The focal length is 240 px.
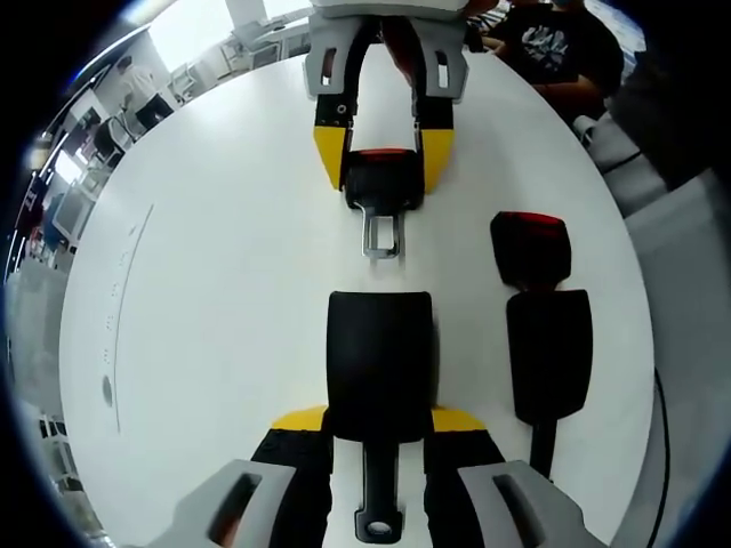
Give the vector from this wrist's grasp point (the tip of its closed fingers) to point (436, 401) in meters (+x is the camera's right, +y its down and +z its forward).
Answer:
(0.032, 0.007, 0.015)

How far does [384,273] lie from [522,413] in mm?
122

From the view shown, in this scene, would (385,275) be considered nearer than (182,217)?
Yes

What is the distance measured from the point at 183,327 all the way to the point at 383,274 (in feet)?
0.56

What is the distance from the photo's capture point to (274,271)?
6.33 inches

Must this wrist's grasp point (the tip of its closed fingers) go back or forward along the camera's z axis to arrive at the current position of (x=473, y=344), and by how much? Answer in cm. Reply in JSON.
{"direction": "forward", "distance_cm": 2.3}

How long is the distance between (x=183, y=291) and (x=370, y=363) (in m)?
0.18

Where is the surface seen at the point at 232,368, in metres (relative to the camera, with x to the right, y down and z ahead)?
(-0.102, 0.055, 0.143)

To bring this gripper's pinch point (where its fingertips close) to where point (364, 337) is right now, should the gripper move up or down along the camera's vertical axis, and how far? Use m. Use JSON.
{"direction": "up", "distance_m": 0.038}

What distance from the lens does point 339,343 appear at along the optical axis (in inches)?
4.17

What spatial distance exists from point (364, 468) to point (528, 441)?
109 mm

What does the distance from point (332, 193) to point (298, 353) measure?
0.12 m

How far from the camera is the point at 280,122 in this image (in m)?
0.22

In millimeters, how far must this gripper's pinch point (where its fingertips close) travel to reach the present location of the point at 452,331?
60

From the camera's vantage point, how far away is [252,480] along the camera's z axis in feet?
0.15

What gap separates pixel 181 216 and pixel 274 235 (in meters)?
0.14

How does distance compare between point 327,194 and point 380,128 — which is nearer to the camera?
point 327,194

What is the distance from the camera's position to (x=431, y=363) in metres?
0.10

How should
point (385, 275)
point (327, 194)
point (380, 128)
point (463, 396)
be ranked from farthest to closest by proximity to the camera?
point (380, 128) → point (327, 194) → point (385, 275) → point (463, 396)

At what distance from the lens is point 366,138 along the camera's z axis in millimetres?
194

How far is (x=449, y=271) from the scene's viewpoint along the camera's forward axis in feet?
0.50

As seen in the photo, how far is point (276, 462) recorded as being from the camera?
58 millimetres

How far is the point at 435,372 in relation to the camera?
135 millimetres

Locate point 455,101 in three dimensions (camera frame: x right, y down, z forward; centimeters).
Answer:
(5.0, -12.0, 11.2)

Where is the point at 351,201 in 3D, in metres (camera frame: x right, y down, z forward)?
(-0.017, -0.060, 0.154)

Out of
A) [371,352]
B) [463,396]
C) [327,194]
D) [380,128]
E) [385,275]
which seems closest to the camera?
[371,352]
